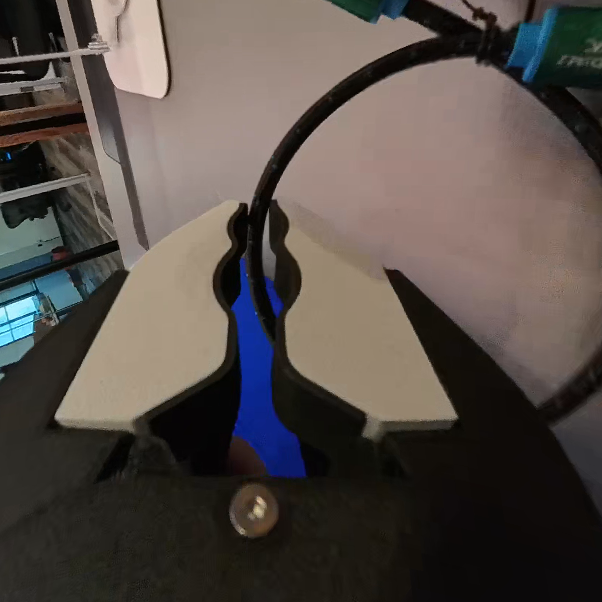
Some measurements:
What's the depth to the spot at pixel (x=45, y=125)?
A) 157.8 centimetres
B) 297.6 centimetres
A
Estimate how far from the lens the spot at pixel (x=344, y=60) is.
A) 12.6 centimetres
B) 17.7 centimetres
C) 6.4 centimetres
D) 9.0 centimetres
B
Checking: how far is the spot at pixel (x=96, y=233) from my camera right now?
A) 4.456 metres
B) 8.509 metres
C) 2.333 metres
A
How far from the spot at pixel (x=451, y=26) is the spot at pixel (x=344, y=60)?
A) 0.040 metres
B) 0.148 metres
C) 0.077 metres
C
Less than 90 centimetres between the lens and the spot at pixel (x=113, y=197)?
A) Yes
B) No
A
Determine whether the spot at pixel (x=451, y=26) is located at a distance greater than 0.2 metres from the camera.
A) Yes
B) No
B
